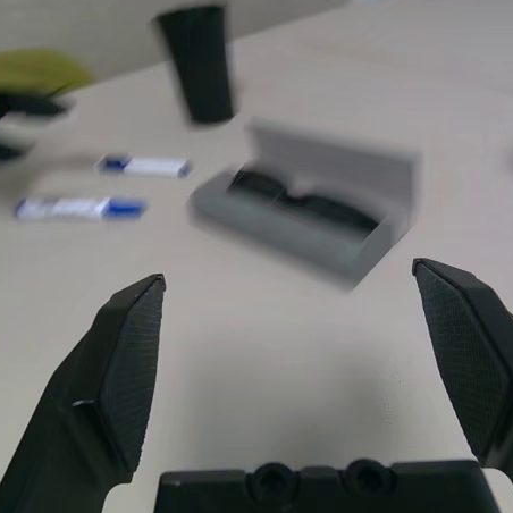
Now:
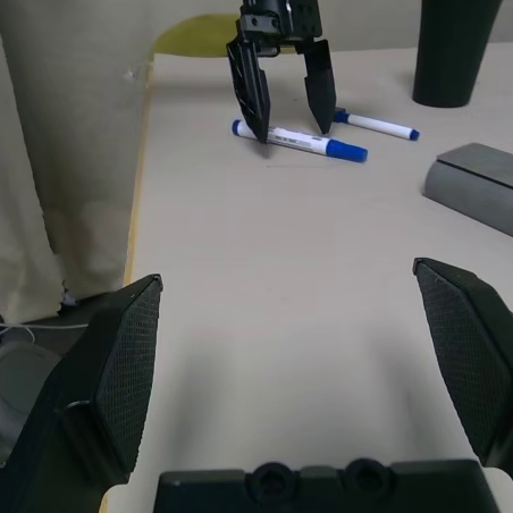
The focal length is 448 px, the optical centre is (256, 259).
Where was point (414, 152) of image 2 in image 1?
[187, 181]
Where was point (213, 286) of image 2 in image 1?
[18, 392]
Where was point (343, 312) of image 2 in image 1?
hidden
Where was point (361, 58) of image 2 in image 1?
[138, 75]
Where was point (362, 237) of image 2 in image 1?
hidden
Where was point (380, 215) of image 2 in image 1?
[160, 262]
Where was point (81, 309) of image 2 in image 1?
out of view
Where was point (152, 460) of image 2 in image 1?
out of view
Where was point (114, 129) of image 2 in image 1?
out of view
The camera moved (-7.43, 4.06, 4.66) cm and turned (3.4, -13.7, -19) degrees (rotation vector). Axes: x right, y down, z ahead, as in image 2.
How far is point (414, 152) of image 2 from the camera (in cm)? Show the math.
In image 1: (187, 181)
Lens distortion: small
With the camera's turn undone = (187, 181) rotated by (-3.4, 13.7, 19) degrees = (317, 208)
Disparity in x = 317 - 414 = -97 px
Pixels from centre = 317 - 256 = 61 px
Depth = (focal length × move right - pixels from centre × move ahead) / disparity = (448 × (-7.43) - 61 × 4.66) / (-97) = (-3328.64 - 284.26) / (-97) = -3612.9 / (-97) = 37.2 cm
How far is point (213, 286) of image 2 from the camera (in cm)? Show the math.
In image 1: (18, 392)
Lens distortion: small
With the camera's turn undone = (18, 392) rotated by (-3.4, 13.7, 19) degrees = (107, 345)
Disparity in x = 107 - 213 = -106 px
Pixels from centre = 107 - 256 = -149 px
Depth = (focal length × move right - pixels from centre × move ahead) / disparity = (448 × (-7.43) - (-149) × 4.66) / (-106) = (-3328.64 - (-694.34)) / (-106) = -2634.3 / (-106) = 24.9 cm
